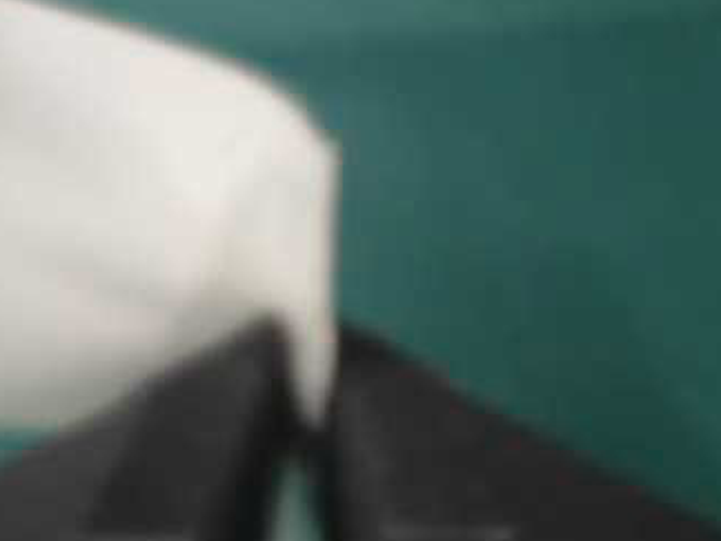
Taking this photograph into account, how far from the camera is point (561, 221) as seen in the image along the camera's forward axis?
1.148ft

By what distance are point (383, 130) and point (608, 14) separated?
0.086m

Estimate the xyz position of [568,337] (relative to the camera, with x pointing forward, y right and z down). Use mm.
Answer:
(323, 46, 15)

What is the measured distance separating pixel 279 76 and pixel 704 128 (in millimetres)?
111

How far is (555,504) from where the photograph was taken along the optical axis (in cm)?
8.9

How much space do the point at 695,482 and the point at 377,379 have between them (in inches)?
7.68

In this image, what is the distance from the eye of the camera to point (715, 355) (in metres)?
0.324

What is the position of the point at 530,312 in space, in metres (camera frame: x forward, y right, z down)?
(0.327, 0.038, 0.010)

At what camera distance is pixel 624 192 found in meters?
0.360

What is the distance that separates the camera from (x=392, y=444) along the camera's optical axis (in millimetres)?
100

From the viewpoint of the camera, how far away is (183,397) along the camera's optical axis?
0.364 ft

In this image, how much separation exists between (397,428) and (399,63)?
0.932ft

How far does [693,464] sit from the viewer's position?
30.1 cm

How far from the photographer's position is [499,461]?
9.7 cm

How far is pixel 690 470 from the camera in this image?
0.983ft

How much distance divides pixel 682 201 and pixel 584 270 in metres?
0.039

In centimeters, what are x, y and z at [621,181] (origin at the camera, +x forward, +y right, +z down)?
(36.3, 6.5, -2.2)

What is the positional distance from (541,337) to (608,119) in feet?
0.268
